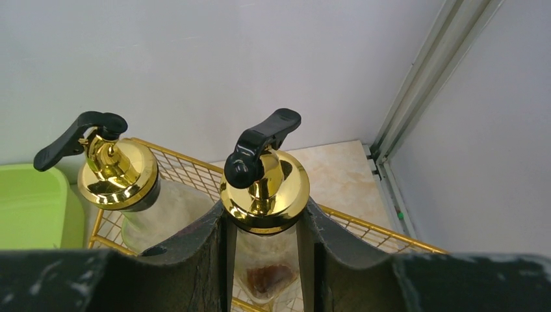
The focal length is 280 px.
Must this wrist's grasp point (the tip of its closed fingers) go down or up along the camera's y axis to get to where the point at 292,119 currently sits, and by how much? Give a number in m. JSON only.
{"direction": "up", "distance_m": 0.035}

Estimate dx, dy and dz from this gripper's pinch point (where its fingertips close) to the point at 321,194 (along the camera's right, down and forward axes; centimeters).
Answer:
(7.6, 3.6, 29.0)

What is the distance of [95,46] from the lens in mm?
264

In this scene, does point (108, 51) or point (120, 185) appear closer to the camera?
point (120, 185)

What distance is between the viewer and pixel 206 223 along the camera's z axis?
0.322 ft

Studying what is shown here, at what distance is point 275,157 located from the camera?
102 mm

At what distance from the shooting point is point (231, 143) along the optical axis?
437 mm

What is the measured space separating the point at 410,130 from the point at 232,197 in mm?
381

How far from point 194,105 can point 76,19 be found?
0.144m

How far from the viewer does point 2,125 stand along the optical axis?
33.2 centimetres

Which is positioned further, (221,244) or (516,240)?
(516,240)

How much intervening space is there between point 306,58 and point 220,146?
19.7 centimetres

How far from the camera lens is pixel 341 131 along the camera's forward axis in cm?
45.2

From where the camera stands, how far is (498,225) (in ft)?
0.939

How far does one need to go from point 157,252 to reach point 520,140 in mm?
307

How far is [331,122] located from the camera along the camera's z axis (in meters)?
0.428

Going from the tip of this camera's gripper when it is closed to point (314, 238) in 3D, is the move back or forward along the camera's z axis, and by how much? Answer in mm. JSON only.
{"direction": "back", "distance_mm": 61}

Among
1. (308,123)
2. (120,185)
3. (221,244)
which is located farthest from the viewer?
(308,123)

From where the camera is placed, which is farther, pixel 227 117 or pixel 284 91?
pixel 227 117

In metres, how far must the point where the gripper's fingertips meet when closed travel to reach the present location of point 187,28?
0.198

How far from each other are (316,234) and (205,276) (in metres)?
0.037

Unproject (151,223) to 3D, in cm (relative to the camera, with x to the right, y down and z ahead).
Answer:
(-7.8, 4.1, 17.5)

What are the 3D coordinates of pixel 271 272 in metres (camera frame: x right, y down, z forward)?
(-0.002, 0.063, 0.153)

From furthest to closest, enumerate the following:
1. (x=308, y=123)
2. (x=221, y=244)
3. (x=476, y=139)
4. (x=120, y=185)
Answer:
(x=308, y=123)
(x=476, y=139)
(x=120, y=185)
(x=221, y=244)

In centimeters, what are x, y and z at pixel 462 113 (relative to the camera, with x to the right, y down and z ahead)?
(20.8, -5.0, 31.1)

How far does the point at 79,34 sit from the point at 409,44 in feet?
1.104

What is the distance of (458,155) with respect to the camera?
0.329m
